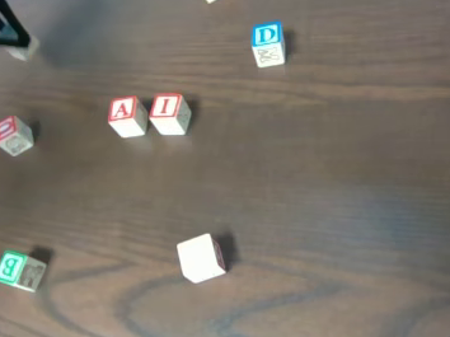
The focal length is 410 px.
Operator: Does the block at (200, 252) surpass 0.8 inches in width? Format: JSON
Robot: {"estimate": true}
